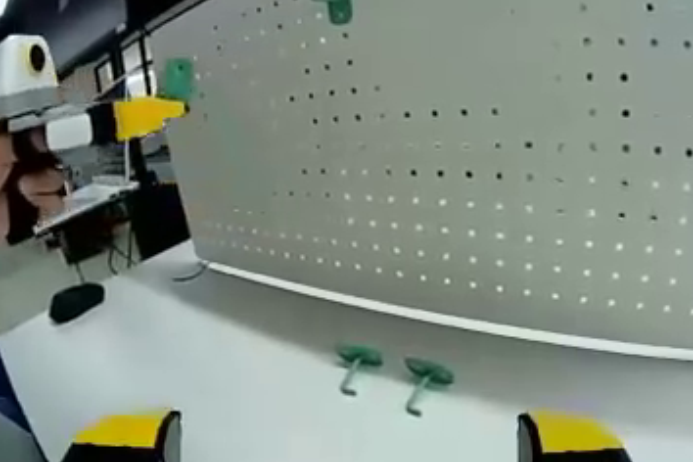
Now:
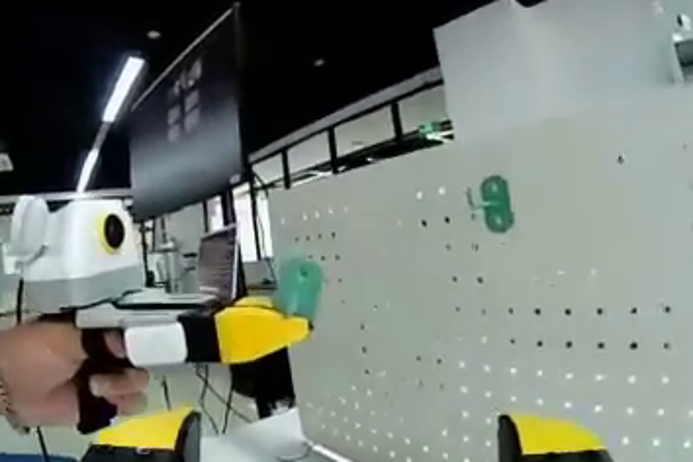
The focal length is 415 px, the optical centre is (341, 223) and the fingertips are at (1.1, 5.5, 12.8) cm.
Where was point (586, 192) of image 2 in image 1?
out of view
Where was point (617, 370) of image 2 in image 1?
[464, 143]
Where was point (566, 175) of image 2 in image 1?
out of view
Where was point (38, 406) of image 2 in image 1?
out of view
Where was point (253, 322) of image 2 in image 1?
[143, 105]
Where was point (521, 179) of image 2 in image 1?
out of view
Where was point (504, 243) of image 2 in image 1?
[346, 34]
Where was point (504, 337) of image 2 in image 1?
[353, 119]
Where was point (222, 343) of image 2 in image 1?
[119, 124]
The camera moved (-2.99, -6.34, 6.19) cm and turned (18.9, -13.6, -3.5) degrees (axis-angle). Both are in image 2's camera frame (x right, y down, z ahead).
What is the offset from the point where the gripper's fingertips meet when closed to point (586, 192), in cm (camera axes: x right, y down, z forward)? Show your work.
Match in image 1: out of view, so can't triangulate
Depth ≈ 25.3 cm
Right of the camera ≈ 17.0 cm
Down from the camera ≈ -2.1 cm
From the fingertips = (right, down, depth) - fingertips = (17.0, -2.1, 25.3) - (1.1, 5.5, 12.8) = (15.9, -7.6, 12.5) cm
Between the fingers? no
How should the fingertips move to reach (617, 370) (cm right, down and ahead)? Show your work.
Match in image 1: (464, 143)
Lens distortion: too large to triangulate
Depth ≈ 23.6 cm
Right of the camera ≈ 19.8 cm
Down from the camera ≈ 10.6 cm
From the fingertips = (right, down, depth) - fingertips = (19.8, 10.6, 23.6) - (1.1, 5.5, 12.8) = (18.7, 5.1, 10.8) cm
Between the fingers? no
